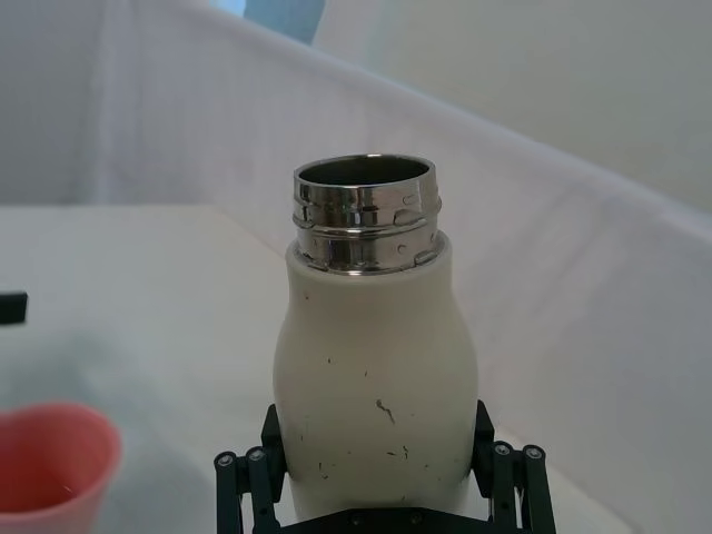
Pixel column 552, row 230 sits 17.6 inches from the camera.
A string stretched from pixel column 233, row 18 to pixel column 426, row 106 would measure 14.3 inches.
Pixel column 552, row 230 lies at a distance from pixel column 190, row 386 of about 15.1 inches.
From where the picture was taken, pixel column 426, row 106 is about 20.2 inches away.
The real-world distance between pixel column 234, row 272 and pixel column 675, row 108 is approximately 21.3 inches.
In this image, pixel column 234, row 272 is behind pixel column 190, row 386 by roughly 8.1 inches.
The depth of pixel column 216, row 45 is 26.9 inches.
